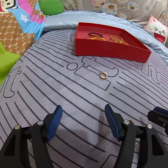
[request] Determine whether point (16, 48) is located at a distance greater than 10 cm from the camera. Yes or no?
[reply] Yes
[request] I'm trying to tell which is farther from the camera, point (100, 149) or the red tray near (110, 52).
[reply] Comparing how far point (100, 149) and the red tray near (110, 52) are from the camera, the farther is the red tray near (110, 52).
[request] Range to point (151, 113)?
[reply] Looking through the camera, point (151, 113) is about 9.9 cm away.
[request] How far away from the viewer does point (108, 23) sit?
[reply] Point (108, 23) lies at roughly 44.9 cm from the camera.
